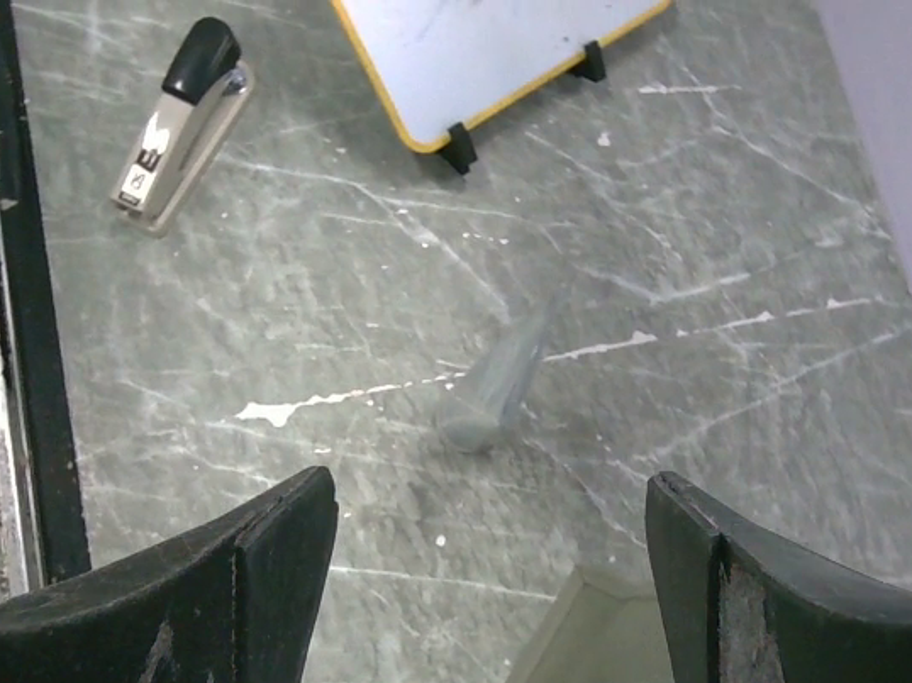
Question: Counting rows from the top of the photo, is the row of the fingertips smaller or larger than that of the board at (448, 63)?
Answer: The row number is larger for the fingertips.

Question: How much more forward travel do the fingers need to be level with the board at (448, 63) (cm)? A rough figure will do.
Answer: 43 cm more.

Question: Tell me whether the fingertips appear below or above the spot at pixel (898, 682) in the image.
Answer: In the image, the fingertips are above the spot at pixel (898, 682).

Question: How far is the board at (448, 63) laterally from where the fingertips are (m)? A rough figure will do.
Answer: I'd say 0.05 m left.

